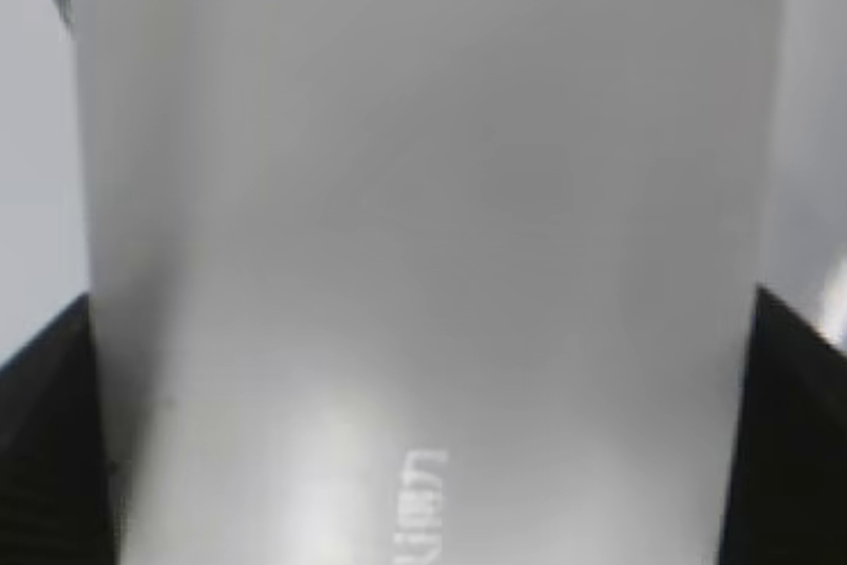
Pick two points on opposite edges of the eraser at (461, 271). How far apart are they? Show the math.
Real size ≈ 5.9 cm
Opposite edges: (92, 271), (754, 271)
Apparent size = 754 − 92 = 662 px
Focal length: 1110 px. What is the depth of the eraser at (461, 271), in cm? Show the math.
Distance = focal length × real size ÷ apparent size = 1110 × 5.9 ÷ 662 = 9.9 cm
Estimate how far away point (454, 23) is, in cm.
9.2
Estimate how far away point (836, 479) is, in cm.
8.4
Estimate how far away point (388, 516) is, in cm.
10.5
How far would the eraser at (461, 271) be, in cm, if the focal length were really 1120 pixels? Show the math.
Distance = focal length × real size ÷ apparent size = 1120 × 5.9 ÷ 662 = 10.0 cm
